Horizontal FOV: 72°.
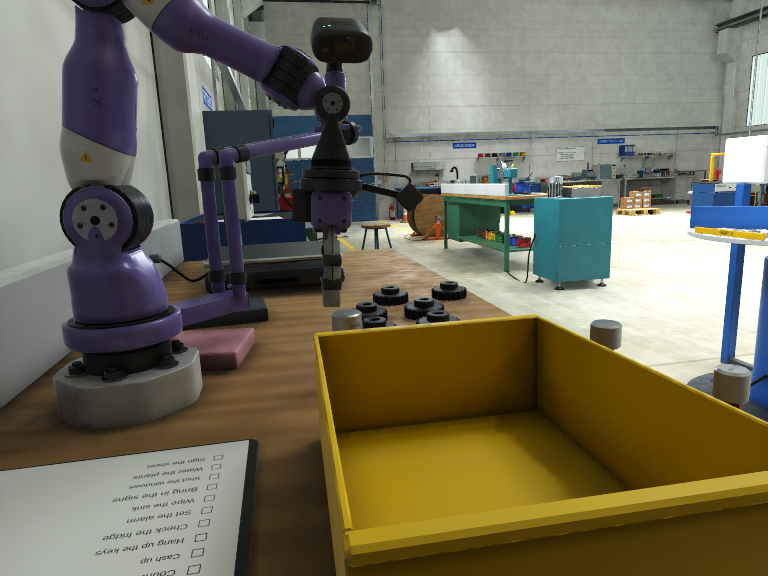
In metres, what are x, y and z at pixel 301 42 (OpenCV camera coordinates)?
(-2.107, -6.269, 13.531)

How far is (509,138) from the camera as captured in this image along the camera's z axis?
15.02m

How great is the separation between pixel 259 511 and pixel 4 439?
0.31m

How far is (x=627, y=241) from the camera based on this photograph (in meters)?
8.29

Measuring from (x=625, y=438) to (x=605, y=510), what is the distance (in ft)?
0.68

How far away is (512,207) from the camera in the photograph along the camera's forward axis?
602.85 inches

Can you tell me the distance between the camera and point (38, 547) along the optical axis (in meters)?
0.35

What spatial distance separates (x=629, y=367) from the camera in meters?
0.37

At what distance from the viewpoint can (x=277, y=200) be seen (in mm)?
3018

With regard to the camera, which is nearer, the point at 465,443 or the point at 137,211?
the point at 465,443

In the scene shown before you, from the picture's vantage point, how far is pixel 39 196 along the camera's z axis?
3.926 feet

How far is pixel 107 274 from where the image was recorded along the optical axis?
1.751 feet

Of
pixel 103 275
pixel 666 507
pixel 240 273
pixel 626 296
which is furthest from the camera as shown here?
pixel 626 296

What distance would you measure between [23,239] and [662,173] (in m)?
17.64

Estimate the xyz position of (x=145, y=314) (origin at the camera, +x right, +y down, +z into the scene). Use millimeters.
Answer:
(-252, 28, 560)

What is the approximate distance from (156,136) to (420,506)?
247.5 centimetres

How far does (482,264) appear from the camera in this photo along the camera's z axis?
6697mm

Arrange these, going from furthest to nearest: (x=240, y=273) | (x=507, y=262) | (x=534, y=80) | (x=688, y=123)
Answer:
(x=688, y=123) → (x=534, y=80) → (x=507, y=262) → (x=240, y=273)

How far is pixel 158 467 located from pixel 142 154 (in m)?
2.00

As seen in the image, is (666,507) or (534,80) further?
(534,80)

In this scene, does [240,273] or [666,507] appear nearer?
[666,507]

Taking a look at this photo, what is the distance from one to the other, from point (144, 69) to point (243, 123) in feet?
2.17

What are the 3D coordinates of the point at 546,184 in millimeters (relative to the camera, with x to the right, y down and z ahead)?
(4564, -2907, 14881)
